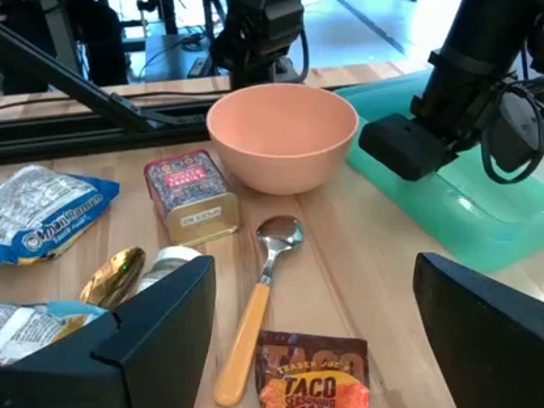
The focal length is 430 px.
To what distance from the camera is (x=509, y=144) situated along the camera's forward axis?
337 millimetres

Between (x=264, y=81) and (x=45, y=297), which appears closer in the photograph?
(x=45, y=297)

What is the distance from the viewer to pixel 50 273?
1.198ft

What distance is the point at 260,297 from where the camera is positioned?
13.13 inches

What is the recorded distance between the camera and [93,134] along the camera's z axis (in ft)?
1.669

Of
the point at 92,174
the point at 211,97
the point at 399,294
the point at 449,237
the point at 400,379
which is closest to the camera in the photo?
the point at 400,379

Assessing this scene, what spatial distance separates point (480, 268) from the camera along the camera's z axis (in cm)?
35.8

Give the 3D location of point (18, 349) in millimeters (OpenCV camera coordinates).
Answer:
(-151, 87, 257)

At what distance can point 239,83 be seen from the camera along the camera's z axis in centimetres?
50.0

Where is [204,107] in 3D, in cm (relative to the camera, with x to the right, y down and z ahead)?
(-8.6, -12.4, 55.1)

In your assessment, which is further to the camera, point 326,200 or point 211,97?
point 211,97

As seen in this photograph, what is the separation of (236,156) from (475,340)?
325mm

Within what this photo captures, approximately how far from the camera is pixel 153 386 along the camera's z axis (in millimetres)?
68

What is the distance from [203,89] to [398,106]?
28.2 centimetres

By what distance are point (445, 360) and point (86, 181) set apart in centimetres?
40.8

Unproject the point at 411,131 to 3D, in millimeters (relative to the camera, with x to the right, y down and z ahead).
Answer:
(114, -60, 346)

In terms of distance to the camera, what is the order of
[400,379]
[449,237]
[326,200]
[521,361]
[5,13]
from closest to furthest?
[521,361]
[400,379]
[449,237]
[326,200]
[5,13]

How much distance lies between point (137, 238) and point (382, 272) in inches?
8.75

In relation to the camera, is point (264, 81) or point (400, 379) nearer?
point (400, 379)

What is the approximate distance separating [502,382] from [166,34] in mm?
3061

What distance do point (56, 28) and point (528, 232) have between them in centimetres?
148.2

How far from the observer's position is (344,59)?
9.425 feet

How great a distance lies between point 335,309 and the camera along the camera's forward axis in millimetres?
333
